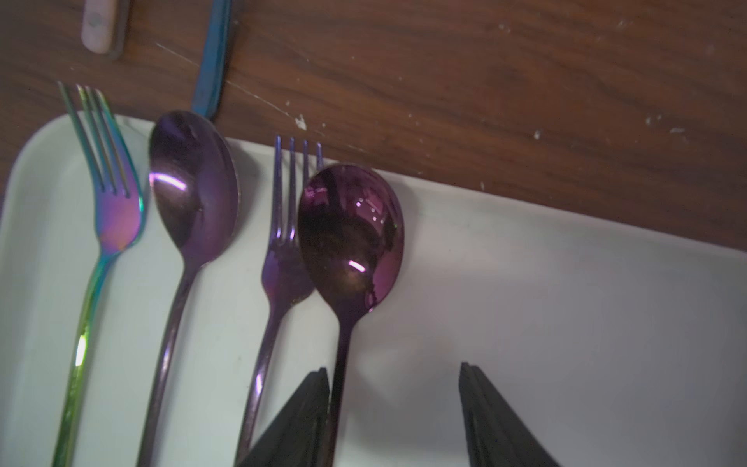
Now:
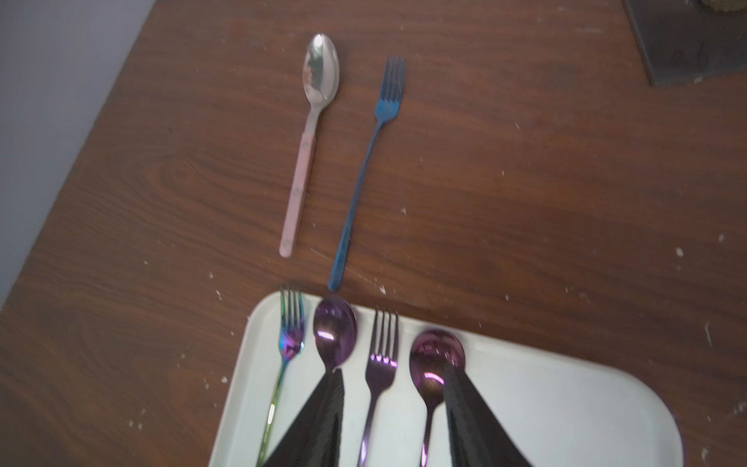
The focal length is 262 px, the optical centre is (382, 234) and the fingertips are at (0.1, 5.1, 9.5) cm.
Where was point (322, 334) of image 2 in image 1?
[161, 177]
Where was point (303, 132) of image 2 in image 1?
out of view
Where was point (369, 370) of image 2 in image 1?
[269, 267]
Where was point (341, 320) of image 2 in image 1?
[194, 151]
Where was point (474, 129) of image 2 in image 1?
out of view
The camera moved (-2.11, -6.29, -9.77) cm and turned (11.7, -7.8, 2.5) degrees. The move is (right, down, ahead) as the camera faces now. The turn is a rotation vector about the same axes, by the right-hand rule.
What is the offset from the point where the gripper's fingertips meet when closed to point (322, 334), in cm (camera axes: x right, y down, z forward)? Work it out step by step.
Match in image 1: (161, 177)
Lens distortion: small
Corrected for the turn = (161, 177) rotated by (-11.7, 7.8, -2.5) degrees = (218, 242)
Shift in x = 218 − 322 = -104 px
Pixels from centre = 218 − 382 = -164 px
Depth = (focal length × move right − pixels from centre × move ahead) / shift = (262 × (-2.11) − (-164) × (-9.77)) / (-104) = (-552.82 − 1602.28) / (-104) = -2155.1 / (-104) = 20.7 cm
Right of the camera ≈ -4.7 cm
Down from the camera ≈ 7.3 cm
Offset = (right, down, depth) − fingertips = (-4.7, 7.3, 20.7) − (0.1, 5.1, 9.5) = (-4.8, 2.2, 11.2) cm
Between the fingers? no
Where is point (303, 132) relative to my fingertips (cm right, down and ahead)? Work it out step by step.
Match in image 1: out of view, so can't triangulate
Depth ≈ 26.2 cm
Right of the camera ≈ -7.9 cm
Down from the camera ≈ -9.6 cm
Offset = (right, down, depth) − fingertips = (-7.9, -9.6, 26.2) − (0.1, 5.1, 9.5) = (-8.0, -14.7, 16.7) cm
Between the fingers? no
